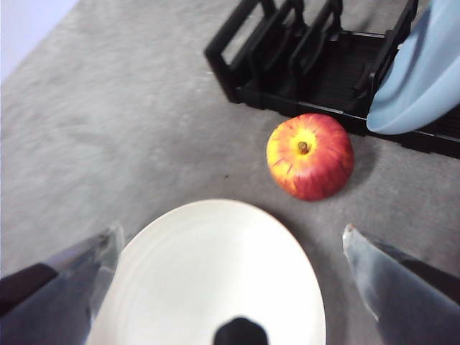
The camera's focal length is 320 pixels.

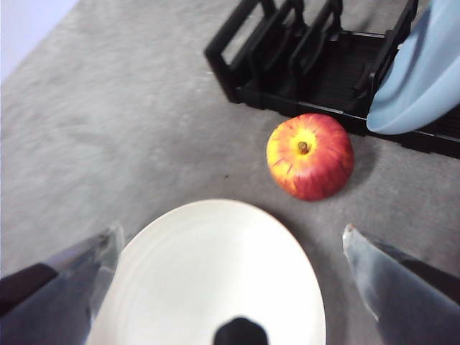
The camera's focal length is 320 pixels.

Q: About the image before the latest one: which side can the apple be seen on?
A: right
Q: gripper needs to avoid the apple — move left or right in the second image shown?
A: left
